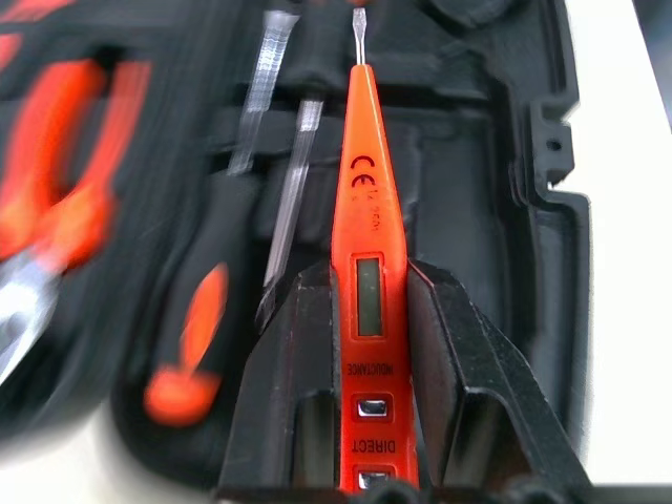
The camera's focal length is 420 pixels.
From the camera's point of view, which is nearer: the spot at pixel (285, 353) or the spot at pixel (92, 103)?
The spot at pixel (285, 353)
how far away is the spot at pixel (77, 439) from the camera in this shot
13.4 cm
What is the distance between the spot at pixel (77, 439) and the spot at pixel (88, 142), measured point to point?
11.0 cm
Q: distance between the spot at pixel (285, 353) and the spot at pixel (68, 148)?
14.8 cm
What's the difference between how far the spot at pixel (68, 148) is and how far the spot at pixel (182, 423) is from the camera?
3.9 cm
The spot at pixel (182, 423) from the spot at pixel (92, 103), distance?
13.5 cm
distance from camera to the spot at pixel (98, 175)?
14.9 cm
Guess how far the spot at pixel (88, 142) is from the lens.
16.4 cm
